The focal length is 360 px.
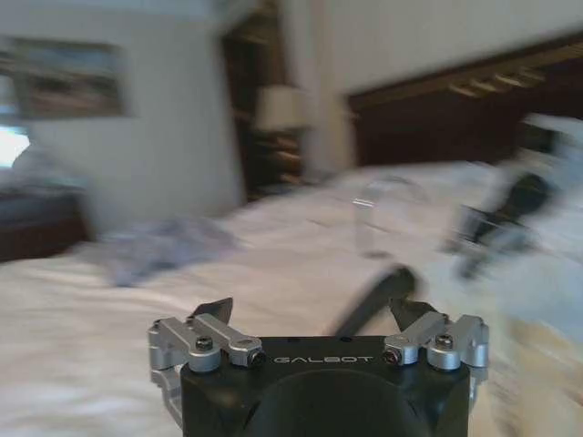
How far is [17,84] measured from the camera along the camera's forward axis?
9.054 ft

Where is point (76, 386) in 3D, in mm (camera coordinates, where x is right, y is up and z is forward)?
(-311, -235, 511)

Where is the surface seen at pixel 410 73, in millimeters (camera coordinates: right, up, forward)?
(687, 878, 2092)

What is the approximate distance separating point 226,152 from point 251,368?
391.7 centimetres

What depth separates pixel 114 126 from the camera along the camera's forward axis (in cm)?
319.7

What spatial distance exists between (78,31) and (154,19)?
680mm

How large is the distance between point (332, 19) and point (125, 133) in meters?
2.051

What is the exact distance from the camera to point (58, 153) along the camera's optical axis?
2954 millimetres

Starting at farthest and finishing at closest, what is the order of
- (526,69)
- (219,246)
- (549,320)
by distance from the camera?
1. (526,69)
2. (219,246)
3. (549,320)

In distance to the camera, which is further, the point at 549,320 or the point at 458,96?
the point at 458,96

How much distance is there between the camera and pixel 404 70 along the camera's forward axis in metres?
2.122

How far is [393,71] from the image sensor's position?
7.147 feet

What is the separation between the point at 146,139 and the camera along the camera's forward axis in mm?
3374

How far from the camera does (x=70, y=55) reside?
9.685 ft

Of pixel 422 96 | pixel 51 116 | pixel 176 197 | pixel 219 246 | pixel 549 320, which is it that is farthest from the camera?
pixel 176 197

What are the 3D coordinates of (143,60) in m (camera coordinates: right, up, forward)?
(-1.384, 1.507, 3.305)

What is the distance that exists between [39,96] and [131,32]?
3.243 ft

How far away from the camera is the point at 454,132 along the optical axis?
1932 mm

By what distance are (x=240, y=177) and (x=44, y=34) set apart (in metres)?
2.057

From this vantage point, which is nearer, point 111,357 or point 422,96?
point 111,357

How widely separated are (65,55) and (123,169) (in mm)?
1005

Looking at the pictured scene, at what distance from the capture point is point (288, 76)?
9.625 ft

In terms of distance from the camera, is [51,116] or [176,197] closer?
[51,116]
